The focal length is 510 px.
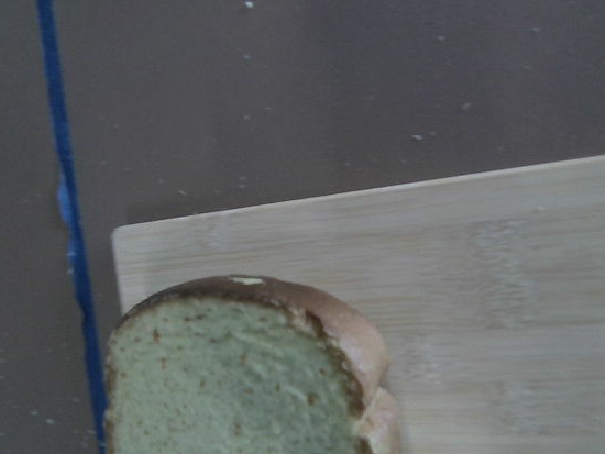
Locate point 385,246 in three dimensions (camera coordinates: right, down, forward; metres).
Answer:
(0.031, 0.007, 0.189)

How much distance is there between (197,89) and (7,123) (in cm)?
11.3

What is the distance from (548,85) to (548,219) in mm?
51

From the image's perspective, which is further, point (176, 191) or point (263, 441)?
point (176, 191)

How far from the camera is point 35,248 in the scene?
0.871 ft

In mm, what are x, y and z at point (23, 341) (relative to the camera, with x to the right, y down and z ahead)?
(-148, 61, 271)

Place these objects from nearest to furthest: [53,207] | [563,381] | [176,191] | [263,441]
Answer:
[263,441] → [563,381] → [176,191] → [53,207]

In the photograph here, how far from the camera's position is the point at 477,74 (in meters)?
0.192

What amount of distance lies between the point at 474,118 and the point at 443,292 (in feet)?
0.222

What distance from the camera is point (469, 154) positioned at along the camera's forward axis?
7.63 inches

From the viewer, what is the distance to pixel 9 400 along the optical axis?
27.6 centimetres

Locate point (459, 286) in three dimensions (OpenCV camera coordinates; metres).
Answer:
(0.056, 0.021, 0.181)

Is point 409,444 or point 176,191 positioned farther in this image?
point 176,191

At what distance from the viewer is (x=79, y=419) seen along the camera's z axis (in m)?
0.261

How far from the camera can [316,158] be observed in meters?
0.214

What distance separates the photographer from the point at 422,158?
0.199 meters

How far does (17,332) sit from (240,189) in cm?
15.2

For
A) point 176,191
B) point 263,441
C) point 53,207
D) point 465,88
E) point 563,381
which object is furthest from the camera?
point 53,207

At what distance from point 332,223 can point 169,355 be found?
0.254 feet

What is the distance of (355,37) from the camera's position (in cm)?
20.7

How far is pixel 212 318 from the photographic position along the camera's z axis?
0.151 meters

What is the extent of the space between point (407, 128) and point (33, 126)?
0.189 meters

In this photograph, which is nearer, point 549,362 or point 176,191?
point 549,362
